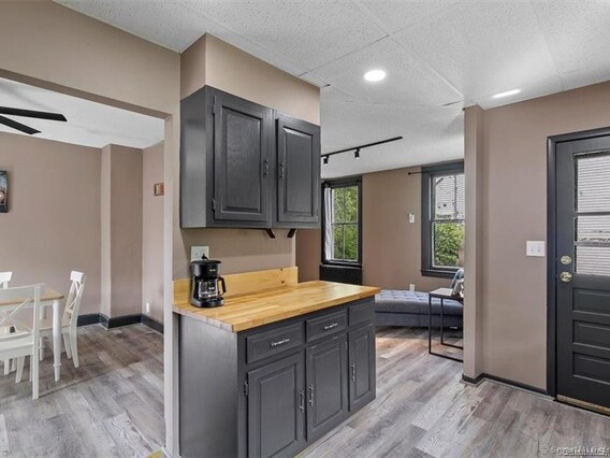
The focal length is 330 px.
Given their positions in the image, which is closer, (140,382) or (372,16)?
(372,16)

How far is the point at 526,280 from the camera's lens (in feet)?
9.41

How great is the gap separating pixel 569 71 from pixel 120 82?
301 centimetres

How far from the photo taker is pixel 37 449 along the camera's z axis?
7.01ft

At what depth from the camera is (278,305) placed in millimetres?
2010

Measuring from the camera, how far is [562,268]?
8.91ft

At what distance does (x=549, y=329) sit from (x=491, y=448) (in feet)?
3.99

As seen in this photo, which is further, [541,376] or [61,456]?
[541,376]

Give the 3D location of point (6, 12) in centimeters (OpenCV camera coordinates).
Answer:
(-139, -101, 156)

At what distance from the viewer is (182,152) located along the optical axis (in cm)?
210

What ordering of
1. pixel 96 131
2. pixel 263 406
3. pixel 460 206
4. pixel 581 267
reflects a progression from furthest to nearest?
1. pixel 460 206
2. pixel 96 131
3. pixel 581 267
4. pixel 263 406

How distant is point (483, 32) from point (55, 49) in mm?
2334

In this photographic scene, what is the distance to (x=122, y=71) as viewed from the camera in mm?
1928

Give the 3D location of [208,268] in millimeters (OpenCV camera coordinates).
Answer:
(-571, 233, 1978)

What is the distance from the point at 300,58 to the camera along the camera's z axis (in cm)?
224

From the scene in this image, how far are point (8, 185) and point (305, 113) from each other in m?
4.03

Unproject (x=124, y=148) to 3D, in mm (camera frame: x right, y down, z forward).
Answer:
(-2602, -1151, 4800)

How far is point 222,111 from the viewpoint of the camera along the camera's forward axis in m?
1.99

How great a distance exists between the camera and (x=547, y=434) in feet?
7.36

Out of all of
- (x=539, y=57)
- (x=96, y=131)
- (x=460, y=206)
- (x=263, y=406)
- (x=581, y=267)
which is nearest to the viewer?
(x=263, y=406)

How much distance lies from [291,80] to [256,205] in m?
1.04

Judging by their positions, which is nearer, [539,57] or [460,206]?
[539,57]

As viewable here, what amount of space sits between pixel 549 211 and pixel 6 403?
15.4ft
